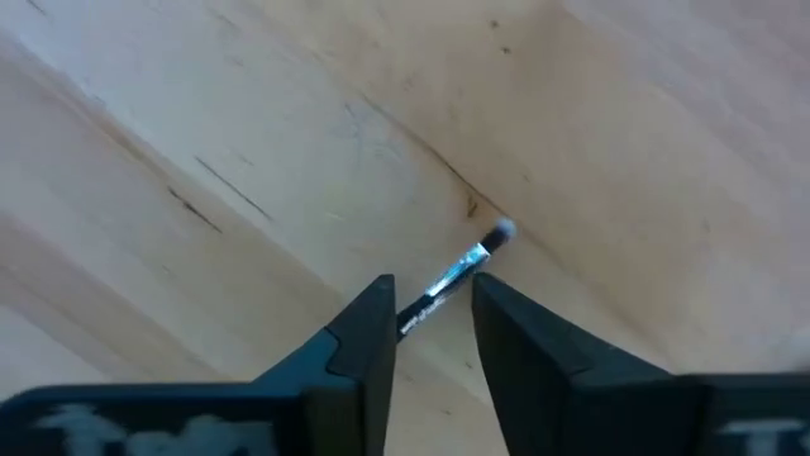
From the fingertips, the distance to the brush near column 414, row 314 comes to 0.01 m.
